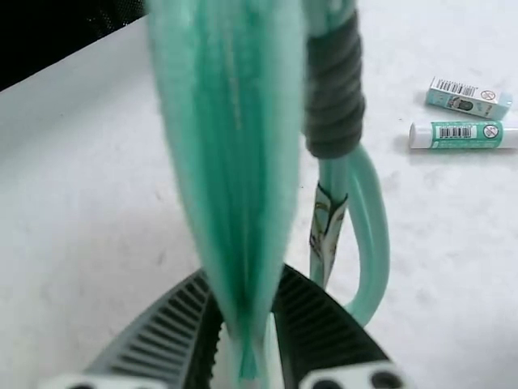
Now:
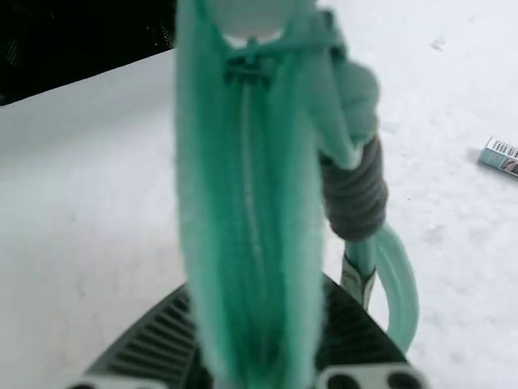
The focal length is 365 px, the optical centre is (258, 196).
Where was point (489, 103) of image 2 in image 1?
[430, 42]
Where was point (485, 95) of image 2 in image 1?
[425, 35]
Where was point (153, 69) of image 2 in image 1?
[87, 60]
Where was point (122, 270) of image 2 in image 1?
[85, 272]
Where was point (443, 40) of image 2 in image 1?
out of view
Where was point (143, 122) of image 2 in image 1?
[84, 118]
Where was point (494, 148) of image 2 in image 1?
[438, 87]
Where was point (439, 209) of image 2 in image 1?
[392, 157]
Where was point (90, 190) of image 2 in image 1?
[39, 198]
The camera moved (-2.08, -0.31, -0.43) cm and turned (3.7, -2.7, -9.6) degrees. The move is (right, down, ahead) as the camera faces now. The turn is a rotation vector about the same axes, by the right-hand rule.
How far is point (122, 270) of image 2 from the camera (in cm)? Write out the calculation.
Match in image 1: (85, 272)
Lens distortion: small
Corrected for the turn = (85, 272) rotated by (-3.7, 2.7, 9.6) degrees = (91, 266)
Shift in x = 91 - 122 = -31 px
Pixels from centre = 91 - 258 = -167 px
Depth = (focal length × move right - pixels from centre × move ahead) / shift = (365 × (-2.08) - (-167) × (-0.43)) / (-31) = (-759.2 - 71.81) / (-31) = -831.01 / (-31) = 26.8 cm
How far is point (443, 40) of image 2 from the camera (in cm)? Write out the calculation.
Match in image 1: out of view, so can't triangulate
Estimated depth ≈ 41.0 cm
